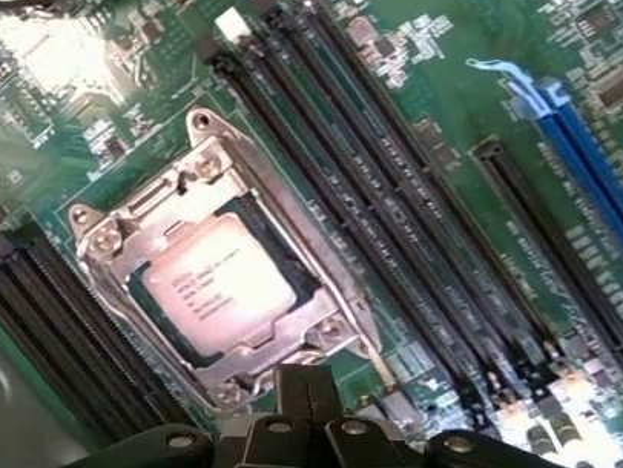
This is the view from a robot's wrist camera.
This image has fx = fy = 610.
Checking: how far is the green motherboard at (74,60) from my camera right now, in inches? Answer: 7.7 inches
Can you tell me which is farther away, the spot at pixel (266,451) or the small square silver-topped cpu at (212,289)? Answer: the small square silver-topped cpu at (212,289)
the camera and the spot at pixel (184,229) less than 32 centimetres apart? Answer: yes
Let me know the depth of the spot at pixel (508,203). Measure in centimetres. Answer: 19.1 centimetres
